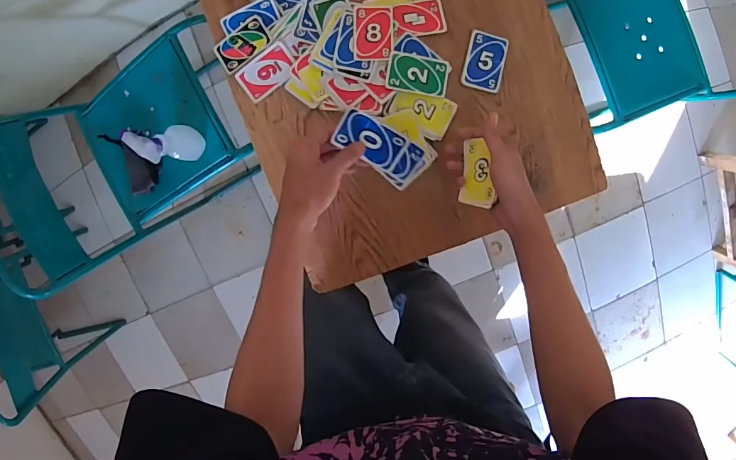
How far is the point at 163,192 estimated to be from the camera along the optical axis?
2.946 ft

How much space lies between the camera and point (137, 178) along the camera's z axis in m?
0.859

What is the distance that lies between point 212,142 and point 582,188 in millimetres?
710

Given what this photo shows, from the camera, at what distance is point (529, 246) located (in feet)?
1.517

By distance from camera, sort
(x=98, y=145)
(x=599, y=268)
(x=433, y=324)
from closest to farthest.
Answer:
(x=433, y=324), (x=98, y=145), (x=599, y=268)

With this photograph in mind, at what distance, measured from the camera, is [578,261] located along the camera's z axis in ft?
4.363

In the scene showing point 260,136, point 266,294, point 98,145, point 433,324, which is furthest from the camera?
point 98,145

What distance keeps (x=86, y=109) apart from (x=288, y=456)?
3.103ft

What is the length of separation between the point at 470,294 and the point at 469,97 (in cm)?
94.1

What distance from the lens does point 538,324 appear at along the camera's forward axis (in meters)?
0.439

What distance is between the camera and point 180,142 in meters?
0.810

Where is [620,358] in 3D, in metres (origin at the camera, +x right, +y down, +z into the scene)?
(0.960, 0.486, 1.407)

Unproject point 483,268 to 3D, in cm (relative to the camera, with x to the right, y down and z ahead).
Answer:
(39.2, 12.9, 144.0)

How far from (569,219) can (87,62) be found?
164.1cm

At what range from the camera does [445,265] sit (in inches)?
58.80

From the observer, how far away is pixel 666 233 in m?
1.297

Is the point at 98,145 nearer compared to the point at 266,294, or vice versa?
the point at 266,294

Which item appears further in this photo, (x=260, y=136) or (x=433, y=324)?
(x=433, y=324)

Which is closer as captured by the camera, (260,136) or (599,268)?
(260,136)

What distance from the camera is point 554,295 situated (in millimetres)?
430

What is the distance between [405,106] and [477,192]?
0.164m

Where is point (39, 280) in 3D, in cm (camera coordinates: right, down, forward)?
(-62.6, 9.0, 65.2)

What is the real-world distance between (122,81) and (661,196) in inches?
65.30
